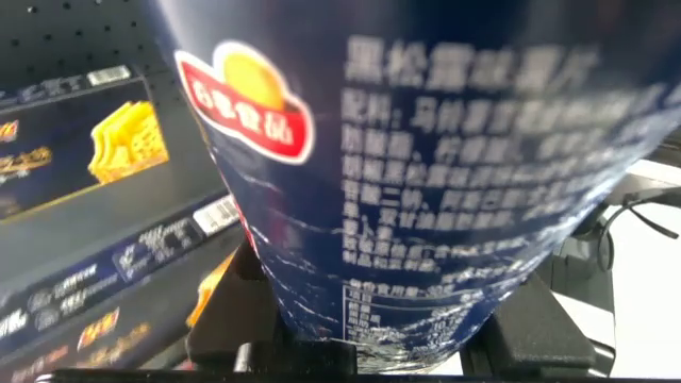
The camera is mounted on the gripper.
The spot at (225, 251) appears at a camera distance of 23.8cm.
